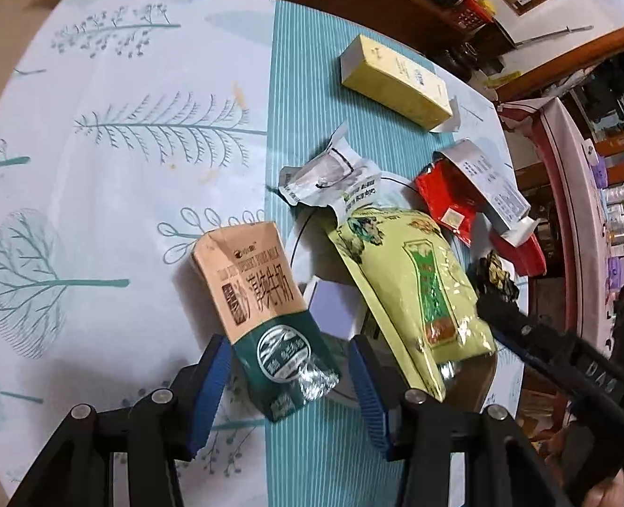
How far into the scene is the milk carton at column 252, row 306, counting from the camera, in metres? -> 0.154 m
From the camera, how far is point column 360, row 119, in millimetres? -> 248 mm
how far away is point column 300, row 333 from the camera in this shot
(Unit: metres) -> 0.161 m
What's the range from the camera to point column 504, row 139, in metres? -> 0.396 m
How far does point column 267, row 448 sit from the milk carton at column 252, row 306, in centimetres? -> 11.7 cm
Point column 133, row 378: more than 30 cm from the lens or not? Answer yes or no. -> no
